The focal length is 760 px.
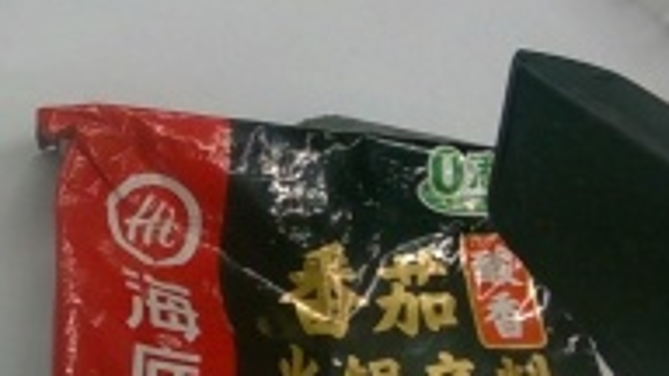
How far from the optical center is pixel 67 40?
238 millimetres

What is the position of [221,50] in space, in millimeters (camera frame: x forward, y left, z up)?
(261, 40, 48)

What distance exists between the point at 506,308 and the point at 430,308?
21 mm

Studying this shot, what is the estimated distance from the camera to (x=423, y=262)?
22.2 cm

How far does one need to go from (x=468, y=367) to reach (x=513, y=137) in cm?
11.7

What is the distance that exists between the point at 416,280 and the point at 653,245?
0.134m

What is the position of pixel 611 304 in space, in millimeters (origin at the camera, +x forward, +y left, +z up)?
(95, -30, -13)

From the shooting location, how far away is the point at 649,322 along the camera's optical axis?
0.295 ft

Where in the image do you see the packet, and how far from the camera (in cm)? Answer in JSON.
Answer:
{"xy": [329, 356], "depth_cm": 20.2}

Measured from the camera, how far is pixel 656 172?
0.087 metres

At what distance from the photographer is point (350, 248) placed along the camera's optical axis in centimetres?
21.5

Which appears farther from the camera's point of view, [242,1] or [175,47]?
[242,1]

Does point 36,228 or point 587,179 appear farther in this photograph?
point 36,228

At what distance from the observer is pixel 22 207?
203mm

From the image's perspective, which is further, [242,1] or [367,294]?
[242,1]

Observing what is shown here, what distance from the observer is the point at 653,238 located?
8.8cm

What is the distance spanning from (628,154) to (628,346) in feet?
0.070

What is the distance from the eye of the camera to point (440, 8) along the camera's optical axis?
316mm
